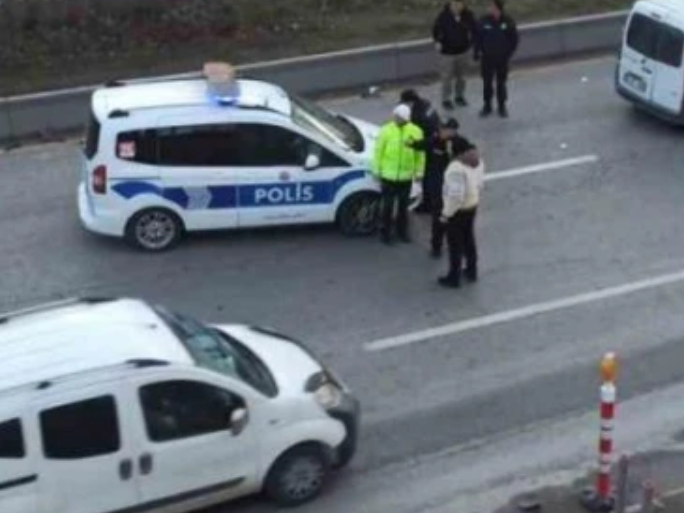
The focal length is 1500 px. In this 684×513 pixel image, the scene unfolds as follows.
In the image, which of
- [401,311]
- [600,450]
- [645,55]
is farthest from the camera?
[645,55]

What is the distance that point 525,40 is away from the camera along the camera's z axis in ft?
68.2

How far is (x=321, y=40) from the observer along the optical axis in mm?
20922

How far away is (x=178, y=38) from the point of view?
2072 centimetres

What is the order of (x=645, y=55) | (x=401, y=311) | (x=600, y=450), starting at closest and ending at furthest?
(x=600, y=450), (x=401, y=311), (x=645, y=55)

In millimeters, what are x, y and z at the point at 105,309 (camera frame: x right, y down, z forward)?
(-1665, 372, 10679)

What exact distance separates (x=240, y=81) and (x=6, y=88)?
4586mm

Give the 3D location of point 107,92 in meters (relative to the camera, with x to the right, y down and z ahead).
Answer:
(-2.38, -1.67, 15.22)

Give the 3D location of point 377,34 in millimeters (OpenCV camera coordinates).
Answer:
(507, -3160, 21192)

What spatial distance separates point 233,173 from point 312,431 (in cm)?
475

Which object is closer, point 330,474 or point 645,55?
point 330,474

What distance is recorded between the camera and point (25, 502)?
31.9ft

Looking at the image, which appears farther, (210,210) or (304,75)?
(304,75)

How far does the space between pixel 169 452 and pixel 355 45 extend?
11.5 meters

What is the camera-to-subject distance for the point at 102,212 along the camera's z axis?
14932mm

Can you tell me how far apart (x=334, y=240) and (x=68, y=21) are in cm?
691

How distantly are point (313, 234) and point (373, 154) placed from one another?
1094 mm

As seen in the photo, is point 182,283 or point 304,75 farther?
point 304,75

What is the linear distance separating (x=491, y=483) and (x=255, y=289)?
3.98 metres

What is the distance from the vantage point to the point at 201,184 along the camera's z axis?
14868 millimetres

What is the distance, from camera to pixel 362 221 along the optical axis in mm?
15418

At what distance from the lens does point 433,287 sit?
47.0ft

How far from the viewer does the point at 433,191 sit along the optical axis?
1514 centimetres
